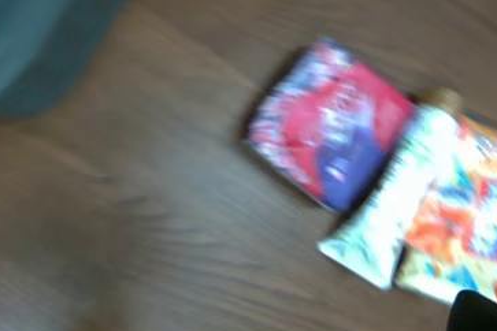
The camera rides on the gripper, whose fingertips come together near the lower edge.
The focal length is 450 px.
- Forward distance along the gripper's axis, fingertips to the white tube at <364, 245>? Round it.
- about 28 cm
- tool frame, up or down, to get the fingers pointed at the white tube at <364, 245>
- down
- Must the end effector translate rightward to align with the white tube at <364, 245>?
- yes
